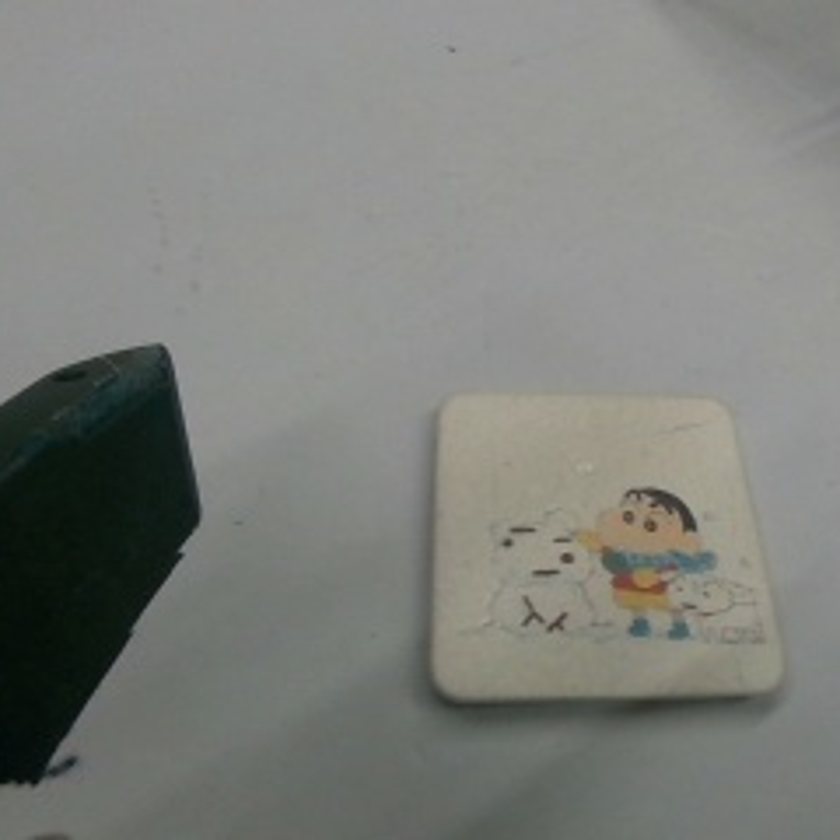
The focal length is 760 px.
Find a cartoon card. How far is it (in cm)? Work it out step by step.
Pixel: (600, 575)
Edges: (435, 549), (761, 549)
Size in pixels = 761 - 435 = 326 px
Real size ≈ 6.0 cm
Depth = focal length · real size / size in pixels = 760 · 6.0 / 326 = 14.0 cm
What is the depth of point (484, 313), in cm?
16.7
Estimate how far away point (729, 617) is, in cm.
13.2
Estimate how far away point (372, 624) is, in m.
0.128
